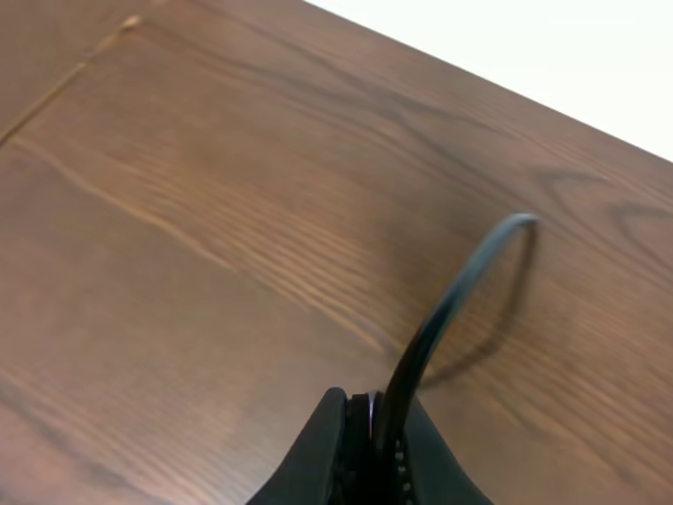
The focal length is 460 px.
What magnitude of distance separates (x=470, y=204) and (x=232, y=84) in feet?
0.995

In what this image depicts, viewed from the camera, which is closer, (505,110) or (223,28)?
(505,110)

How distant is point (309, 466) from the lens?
2.57 inches

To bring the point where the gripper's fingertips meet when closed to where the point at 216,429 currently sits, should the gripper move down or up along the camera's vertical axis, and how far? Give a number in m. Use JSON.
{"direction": "down", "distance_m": 0.115}

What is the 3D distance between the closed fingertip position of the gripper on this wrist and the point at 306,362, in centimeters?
32.2

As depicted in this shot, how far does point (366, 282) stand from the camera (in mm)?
437

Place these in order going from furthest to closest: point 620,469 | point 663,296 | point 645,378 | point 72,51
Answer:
point 72,51 > point 663,296 > point 645,378 > point 620,469

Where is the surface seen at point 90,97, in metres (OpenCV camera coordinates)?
(-0.273, -0.173, 0.527)

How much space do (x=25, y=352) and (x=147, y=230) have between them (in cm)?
14.7

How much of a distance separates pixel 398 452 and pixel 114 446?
38.5 centimetres

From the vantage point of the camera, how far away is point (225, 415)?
15.47 inches

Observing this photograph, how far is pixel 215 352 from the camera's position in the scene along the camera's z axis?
414 mm

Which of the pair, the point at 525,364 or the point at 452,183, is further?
the point at 452,183

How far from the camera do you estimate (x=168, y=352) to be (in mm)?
415

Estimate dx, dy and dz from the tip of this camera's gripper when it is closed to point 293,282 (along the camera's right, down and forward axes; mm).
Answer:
(-46, -5, 343)

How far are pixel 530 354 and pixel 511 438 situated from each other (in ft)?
0.254

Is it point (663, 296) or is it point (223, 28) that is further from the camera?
point (223, 28)

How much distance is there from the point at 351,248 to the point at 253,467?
21.1 centimetres

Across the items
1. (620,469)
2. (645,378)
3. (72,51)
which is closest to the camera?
(620,469)

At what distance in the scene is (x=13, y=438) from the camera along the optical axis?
15.34 inches

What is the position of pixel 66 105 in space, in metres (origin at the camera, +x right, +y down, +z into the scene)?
(-0.297, -0.162, 0.522)

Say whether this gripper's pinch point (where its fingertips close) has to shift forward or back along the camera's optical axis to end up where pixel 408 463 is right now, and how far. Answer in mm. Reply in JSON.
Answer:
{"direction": "back", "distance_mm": 26}

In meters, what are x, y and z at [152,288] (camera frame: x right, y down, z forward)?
(-0.171, 0.033, 0.438)

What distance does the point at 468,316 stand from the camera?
1.389ft

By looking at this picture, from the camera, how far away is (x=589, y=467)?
1.213ft

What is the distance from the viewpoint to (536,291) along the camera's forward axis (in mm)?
432

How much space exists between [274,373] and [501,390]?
0.664 ft
